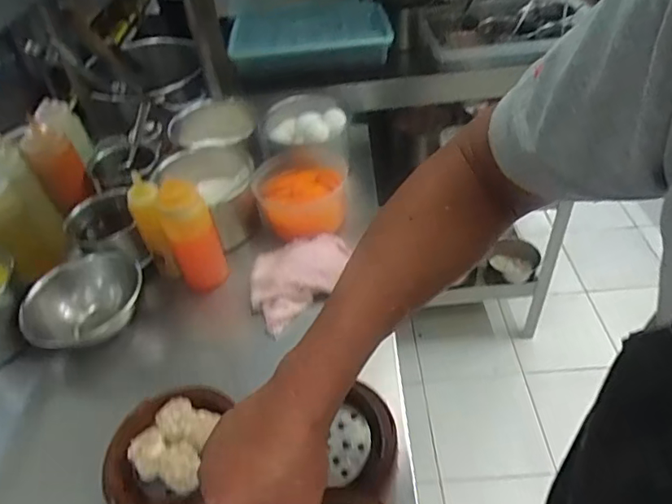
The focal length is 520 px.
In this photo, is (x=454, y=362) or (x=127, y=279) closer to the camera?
(x=127, y=279)

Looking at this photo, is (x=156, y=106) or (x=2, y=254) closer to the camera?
(x=2, y=254)

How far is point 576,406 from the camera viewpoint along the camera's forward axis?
1538mm

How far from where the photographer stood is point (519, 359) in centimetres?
157.8

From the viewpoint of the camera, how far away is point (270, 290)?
714 mm

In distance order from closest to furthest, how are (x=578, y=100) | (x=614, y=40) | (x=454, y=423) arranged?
1. (x=614, y=40)
2. (x=578, y=100)
3. (x=454, y=423)

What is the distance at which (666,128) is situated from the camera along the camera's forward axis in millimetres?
246

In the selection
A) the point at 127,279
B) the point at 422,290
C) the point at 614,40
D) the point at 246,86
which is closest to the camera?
the point at 614,40

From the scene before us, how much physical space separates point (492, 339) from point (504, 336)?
4.2 centimetres

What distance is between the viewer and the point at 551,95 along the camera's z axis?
1.018ft

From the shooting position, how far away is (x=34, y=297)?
0.67 meters

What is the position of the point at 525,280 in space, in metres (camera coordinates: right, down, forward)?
(0.543, 0.081, 1.491)

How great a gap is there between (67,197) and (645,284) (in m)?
1.72

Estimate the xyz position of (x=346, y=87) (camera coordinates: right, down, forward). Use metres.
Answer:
(0.020, -0.327, 1.033)

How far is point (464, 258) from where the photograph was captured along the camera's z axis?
0.41 meters

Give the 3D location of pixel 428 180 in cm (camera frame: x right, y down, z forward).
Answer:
(7.0, -5.4, 39.5)

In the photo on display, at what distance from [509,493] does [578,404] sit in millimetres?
386

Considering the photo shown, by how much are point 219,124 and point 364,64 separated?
0.31m

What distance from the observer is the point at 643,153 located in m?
0.27

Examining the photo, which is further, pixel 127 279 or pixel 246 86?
pixel 246 86

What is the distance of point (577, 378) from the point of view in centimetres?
156.7

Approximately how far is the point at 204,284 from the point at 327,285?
0.19 metres

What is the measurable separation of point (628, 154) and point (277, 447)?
0.924ft
